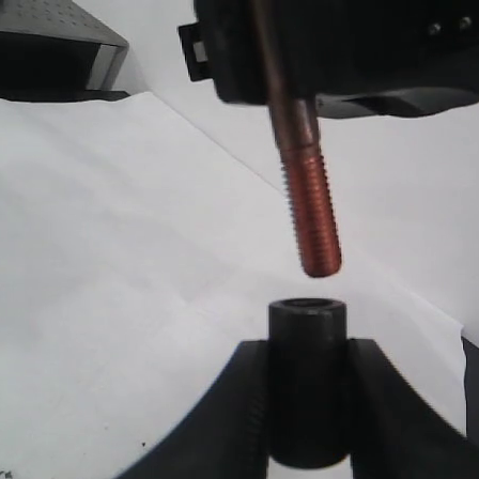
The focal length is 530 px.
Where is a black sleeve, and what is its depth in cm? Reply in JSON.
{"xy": [306, 322], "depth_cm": 10.7}
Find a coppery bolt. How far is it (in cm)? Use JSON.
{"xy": [308, 203], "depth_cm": 10.8}
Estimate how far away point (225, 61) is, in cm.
10.1
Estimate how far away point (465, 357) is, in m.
0.70
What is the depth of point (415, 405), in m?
0.09
